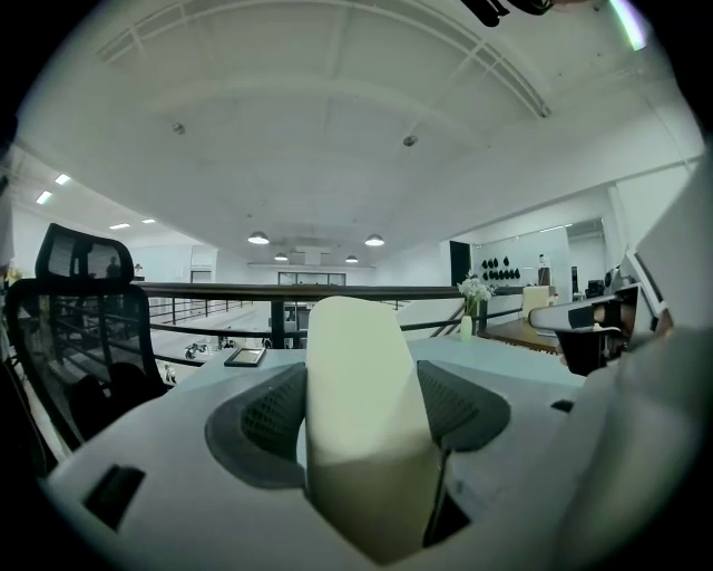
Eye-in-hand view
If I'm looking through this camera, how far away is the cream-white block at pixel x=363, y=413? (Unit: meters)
0.069 m.
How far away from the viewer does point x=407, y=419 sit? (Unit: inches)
2.7 in.
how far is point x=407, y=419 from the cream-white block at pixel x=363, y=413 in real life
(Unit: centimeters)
2.3 cm.
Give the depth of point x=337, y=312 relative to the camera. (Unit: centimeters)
10.1 cm.
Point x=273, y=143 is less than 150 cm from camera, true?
No.
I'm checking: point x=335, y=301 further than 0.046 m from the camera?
Yes.
